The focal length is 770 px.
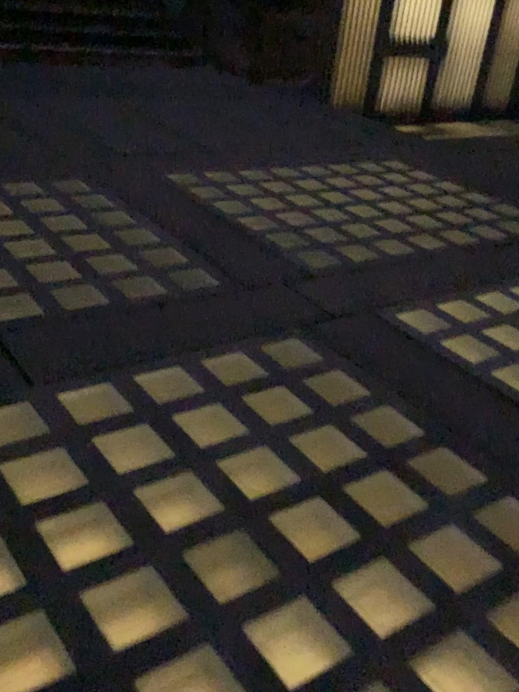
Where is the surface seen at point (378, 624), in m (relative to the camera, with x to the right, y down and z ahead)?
(0.28, 0.65, 1.84)

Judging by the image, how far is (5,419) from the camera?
2356 millimetres

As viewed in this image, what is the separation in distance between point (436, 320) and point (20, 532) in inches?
78.9

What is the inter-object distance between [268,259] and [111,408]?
1.49m

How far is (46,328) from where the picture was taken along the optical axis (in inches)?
114

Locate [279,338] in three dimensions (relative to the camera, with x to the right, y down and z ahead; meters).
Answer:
(0.08, -0.03, 3.02)

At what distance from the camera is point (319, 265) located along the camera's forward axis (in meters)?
3.73

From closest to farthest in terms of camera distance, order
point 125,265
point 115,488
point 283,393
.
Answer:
point 115,488, point 283,393, point 125,265

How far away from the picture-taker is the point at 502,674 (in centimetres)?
174

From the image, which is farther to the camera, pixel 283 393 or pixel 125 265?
pixel 125 265

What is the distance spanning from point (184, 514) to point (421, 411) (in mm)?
988

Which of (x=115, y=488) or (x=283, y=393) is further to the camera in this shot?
(x=283, y=393)

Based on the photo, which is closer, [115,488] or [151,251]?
[115,488]

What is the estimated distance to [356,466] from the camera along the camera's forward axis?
7.75ft

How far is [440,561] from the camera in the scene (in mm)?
2039

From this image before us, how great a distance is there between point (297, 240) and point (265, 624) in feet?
8.20

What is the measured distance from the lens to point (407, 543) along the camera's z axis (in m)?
2.08

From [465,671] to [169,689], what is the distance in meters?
0.65

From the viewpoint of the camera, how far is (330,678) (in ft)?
5.50

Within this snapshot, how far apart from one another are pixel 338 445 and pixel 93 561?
869mm

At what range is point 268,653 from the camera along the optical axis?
174cm

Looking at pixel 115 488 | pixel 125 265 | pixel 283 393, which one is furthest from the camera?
pixel 125 265

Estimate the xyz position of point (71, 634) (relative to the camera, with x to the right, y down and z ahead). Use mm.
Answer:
(-407, 624, 1726)
